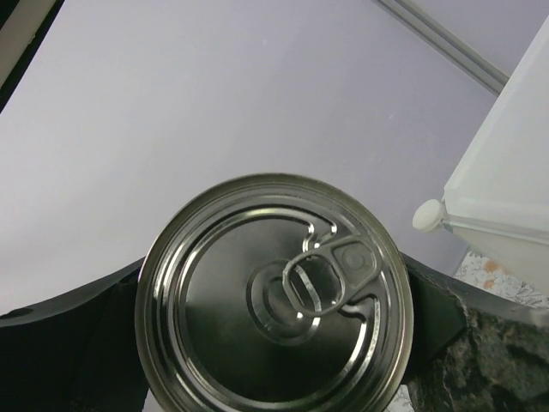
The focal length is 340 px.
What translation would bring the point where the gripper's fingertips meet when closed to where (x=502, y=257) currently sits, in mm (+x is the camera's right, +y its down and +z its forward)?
(217, 28, 170)

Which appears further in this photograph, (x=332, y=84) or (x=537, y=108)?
(x=332, y=84)

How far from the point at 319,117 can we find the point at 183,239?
0.631 meters

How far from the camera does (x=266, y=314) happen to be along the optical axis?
0.318 ft

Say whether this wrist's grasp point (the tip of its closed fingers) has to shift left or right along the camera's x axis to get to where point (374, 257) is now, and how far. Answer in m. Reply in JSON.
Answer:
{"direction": "right", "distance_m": 0.029}

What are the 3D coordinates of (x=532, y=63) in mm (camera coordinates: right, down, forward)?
(248, -143, 323)

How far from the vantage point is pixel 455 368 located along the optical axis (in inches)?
3.12

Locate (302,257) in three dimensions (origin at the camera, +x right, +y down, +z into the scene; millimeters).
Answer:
(7, 14, 98)

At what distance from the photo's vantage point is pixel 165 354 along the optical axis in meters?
0.097

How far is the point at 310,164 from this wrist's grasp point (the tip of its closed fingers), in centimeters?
56.1

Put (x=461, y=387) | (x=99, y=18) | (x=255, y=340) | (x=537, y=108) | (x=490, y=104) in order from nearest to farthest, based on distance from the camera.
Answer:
(x=461, y=387) → (x=255, y=340) → (x=537, y=108) → (x=99, y=18) → (x=490, y=104)

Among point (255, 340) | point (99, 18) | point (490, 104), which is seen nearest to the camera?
point (255, 340)

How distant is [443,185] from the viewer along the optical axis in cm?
74.4

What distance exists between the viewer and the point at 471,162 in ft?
1.068

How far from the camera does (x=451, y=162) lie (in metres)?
0.743

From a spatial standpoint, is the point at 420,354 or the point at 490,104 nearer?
the point at 420,354

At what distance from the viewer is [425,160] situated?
2.405 feet

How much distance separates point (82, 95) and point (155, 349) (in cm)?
66.7

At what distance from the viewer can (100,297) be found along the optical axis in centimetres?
8.8

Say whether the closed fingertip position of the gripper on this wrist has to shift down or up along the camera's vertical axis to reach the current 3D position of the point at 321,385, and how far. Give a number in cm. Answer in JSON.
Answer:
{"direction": "down", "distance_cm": 3.0}

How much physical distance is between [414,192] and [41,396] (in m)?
0.757

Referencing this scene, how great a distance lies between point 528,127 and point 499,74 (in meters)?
0.553

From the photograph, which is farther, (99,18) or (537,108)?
(99,18)

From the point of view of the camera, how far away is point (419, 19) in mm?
687

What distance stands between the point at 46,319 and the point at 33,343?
1.1 centimetres

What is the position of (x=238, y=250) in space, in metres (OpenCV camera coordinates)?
(-0.012, 0.012, 0.101)

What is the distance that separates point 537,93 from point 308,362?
0.337 meters
